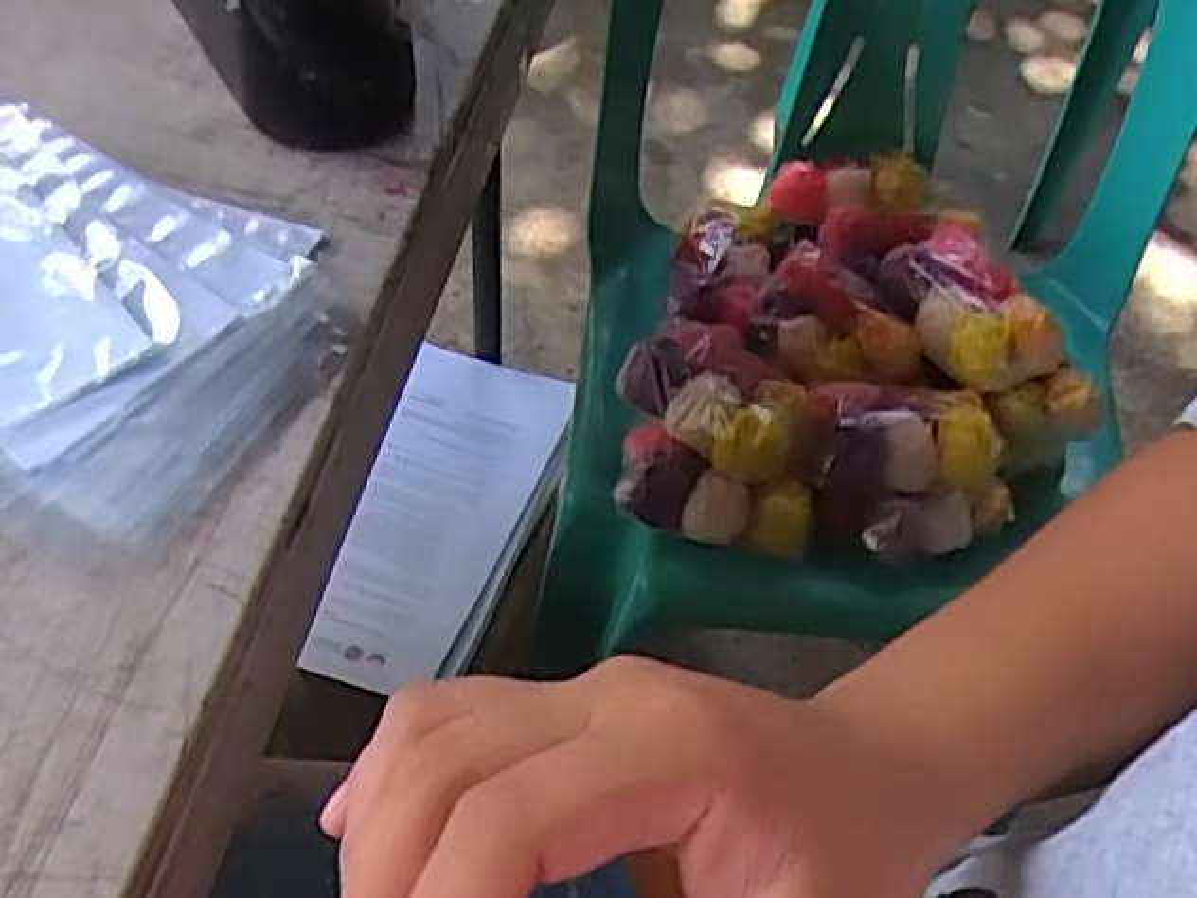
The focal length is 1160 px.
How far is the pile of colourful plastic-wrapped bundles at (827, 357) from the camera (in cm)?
75.0
